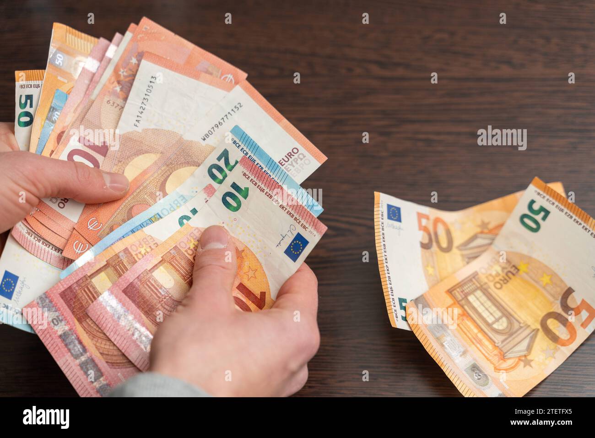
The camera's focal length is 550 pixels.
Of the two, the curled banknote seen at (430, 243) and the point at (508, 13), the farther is the point at (508, 13).
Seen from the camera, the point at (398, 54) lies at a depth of 357 millimeters.
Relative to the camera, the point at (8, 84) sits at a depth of 345 millimeters.
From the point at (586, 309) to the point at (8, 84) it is 364 millimeters.
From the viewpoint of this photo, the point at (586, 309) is 298 millimeters away.
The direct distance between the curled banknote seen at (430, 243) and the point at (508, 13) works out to 170 millimeters.
